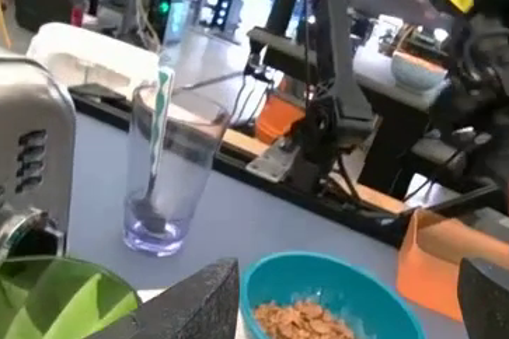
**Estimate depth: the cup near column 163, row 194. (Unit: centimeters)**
Around 42.4 cm.

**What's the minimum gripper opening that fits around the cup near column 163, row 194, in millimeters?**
My estimate is 72 mm.

